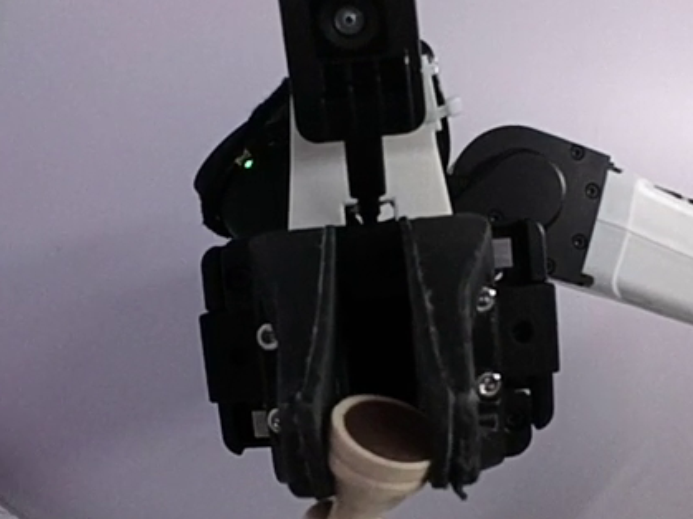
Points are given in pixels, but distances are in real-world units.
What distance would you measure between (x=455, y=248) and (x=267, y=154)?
13.0 cm

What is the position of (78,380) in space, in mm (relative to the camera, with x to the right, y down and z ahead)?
(-255, 113, 486)

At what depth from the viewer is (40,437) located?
0.49 metres

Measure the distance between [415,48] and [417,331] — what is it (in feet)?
0.27

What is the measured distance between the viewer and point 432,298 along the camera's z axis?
0.315ft

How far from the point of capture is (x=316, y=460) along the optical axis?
7.5 centimetres

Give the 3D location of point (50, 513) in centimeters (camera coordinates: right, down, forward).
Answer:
(-30.4, 25.5, 48.1)

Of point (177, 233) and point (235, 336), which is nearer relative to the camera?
point (235, 336)

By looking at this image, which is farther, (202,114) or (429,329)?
(202,114)

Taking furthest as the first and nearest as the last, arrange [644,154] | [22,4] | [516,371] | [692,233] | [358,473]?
1. [22,4]
2. [644,154]
3. [692,233]
4. [516,371]
5. [358,473]

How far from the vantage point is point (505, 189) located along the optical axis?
0.22 metres

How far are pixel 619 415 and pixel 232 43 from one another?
0.50 metres

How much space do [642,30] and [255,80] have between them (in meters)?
0.37

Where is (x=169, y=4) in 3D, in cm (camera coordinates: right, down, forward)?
(-17.2, -24.6, 48.9)

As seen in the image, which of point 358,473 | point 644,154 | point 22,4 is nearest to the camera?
point 358,473

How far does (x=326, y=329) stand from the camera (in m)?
0.09

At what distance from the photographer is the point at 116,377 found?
19.04 inches

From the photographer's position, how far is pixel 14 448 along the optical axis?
48.7 cm

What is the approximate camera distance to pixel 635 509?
0.47 m

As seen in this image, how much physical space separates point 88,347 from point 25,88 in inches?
10.70

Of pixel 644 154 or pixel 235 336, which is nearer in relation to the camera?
pixel 235 336

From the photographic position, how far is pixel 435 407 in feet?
0.24

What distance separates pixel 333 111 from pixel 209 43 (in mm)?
397
